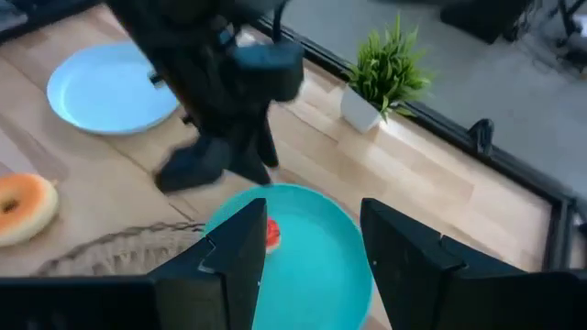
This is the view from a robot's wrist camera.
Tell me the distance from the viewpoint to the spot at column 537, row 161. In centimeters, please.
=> 168.2 cm.
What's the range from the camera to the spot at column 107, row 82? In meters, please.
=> 0.456 m.
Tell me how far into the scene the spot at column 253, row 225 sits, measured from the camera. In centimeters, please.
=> 8.0 cm.
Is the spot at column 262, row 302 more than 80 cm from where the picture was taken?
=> No.
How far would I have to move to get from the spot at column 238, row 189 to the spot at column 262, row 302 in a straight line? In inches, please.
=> 5.8 in.
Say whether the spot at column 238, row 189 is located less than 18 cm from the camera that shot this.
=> No.
